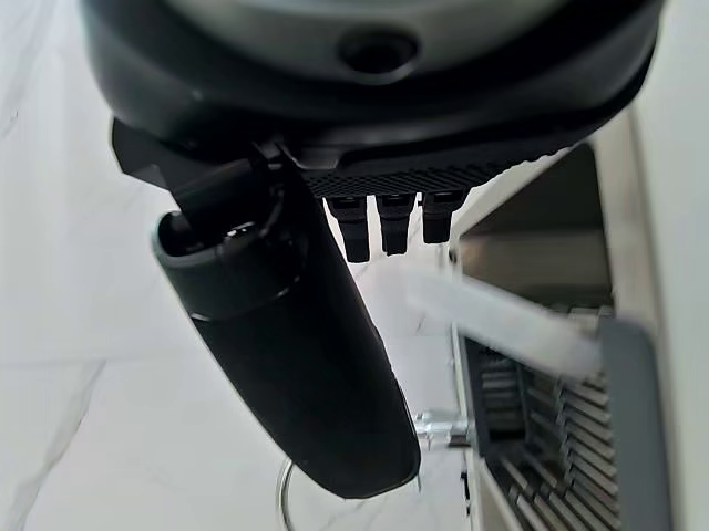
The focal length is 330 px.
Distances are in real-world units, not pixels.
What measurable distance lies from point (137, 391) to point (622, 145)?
2.460 ft

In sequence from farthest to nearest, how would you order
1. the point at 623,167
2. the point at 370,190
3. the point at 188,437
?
the point at 188,437, the point at 623,167, the point at 370,190

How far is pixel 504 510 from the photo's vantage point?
0.36 meters

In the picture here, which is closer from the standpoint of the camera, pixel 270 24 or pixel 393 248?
pixel 270 24

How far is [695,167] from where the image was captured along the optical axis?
109 mm

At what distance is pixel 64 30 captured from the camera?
68.7 centimetres

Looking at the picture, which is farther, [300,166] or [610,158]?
[610,158]

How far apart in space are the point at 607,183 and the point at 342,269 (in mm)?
150

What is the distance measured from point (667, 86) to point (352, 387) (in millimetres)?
150

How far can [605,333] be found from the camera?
6.15 inches

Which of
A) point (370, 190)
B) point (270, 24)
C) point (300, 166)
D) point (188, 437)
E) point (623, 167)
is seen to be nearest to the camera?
point (270, 24)

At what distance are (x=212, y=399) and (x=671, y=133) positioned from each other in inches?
26.63

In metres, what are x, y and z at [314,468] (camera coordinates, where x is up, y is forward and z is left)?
(-0.045, 0.079, 0.009)

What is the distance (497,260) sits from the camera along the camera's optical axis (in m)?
0.44

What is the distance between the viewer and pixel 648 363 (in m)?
0.14

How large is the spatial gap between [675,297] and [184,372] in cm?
67.7

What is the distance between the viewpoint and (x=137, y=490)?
0.61 meters

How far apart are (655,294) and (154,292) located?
703mm

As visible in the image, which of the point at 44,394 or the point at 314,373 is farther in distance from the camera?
the point at 44,394

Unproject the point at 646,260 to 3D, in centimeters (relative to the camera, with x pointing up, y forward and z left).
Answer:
(0.7, 13.6, -11.9)

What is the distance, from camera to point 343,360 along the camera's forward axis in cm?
6.8

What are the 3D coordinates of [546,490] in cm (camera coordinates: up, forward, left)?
(-21.2, 33.4, -19.4)

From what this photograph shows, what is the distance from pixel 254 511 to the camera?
0.60m
